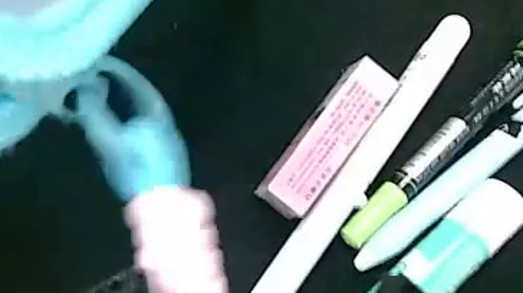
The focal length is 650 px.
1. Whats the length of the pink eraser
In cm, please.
6.1
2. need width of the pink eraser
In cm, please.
1.8
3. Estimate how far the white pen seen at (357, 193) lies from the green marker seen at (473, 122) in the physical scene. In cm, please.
5.3
